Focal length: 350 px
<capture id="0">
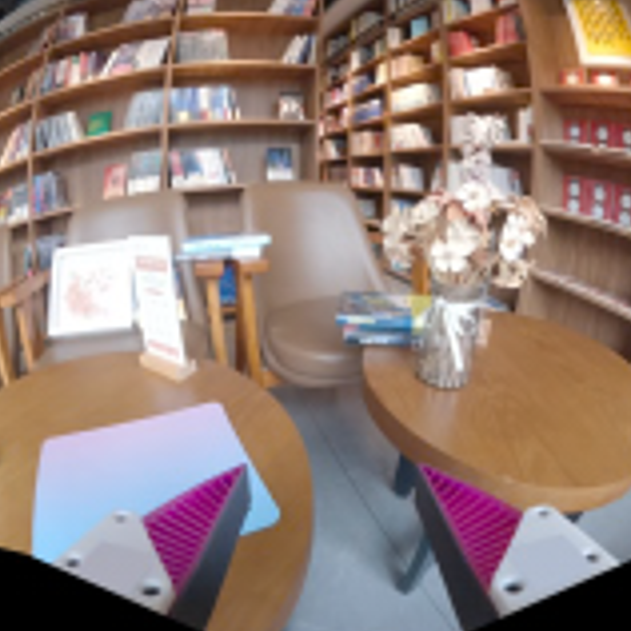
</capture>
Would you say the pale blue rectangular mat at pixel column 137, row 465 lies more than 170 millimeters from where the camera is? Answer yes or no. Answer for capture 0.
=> Yes
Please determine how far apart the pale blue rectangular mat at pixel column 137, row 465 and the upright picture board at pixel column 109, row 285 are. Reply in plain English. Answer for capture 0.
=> Somewhere around 775 millimeters.
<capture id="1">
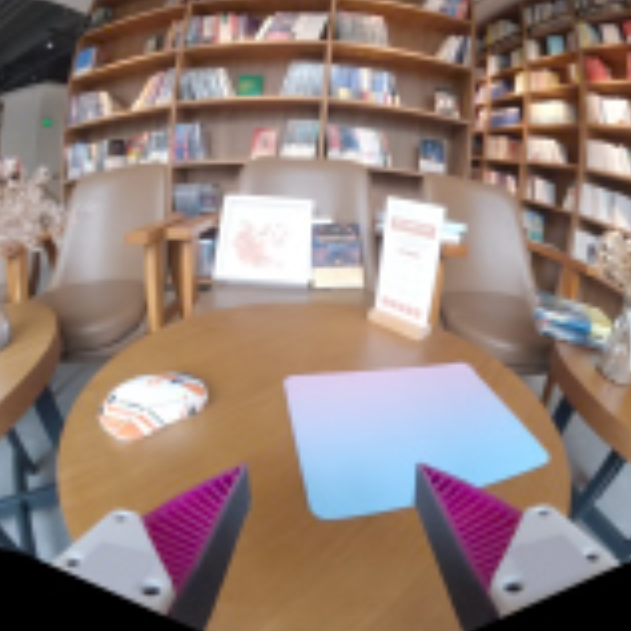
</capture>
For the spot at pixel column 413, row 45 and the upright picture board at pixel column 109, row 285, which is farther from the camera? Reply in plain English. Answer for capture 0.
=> The spot at pixel column 413, row 45 is farther.
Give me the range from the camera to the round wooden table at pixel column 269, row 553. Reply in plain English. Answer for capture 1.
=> 213 millimeters, roughly.
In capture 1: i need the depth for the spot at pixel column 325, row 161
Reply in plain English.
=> That's 1109 millimeters.
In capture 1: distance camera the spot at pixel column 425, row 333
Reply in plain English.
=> Looks like 557 millimeters.
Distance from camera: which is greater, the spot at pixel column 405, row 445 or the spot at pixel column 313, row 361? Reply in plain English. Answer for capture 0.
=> The spot at pixel column 313, row 361, by depth.
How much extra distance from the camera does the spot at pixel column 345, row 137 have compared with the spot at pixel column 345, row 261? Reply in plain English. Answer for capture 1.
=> Around 715 millimeters, I think.
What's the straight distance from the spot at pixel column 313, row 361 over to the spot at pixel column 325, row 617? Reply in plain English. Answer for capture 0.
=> roughly 589 millimeters
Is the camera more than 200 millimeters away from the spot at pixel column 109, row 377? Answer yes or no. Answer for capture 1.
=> Yes
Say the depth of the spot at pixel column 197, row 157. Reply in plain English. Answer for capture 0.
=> The spot at pixel column 197, row 157 sits about 1690 millimeters away.
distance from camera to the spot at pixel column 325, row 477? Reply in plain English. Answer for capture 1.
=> 286 millimeters, roughly.
